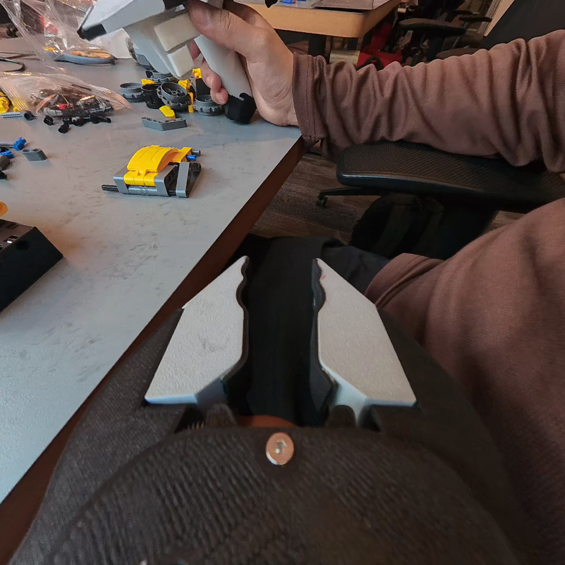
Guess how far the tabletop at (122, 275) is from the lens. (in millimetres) 148 mm
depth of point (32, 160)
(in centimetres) 22.4 cm
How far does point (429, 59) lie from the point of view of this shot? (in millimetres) 964 mm
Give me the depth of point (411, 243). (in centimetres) 68.8 cm
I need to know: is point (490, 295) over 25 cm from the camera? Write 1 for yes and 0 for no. 0
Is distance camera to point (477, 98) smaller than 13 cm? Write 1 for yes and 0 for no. 0
